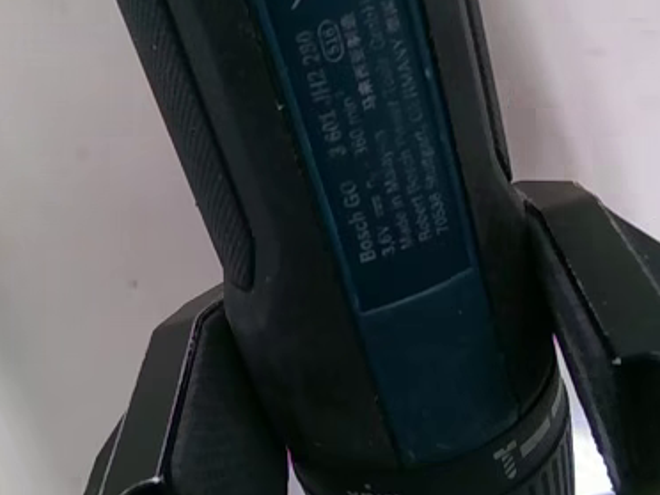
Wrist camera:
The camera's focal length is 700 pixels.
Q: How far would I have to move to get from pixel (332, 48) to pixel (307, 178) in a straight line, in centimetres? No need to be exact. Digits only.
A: 1
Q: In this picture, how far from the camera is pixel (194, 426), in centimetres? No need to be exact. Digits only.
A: 7
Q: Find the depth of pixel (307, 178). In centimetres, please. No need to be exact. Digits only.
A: 6
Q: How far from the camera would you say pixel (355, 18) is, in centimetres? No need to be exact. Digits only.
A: 6
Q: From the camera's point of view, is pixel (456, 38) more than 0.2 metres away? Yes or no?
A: no
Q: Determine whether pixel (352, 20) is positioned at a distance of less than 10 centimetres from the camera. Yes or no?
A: yes
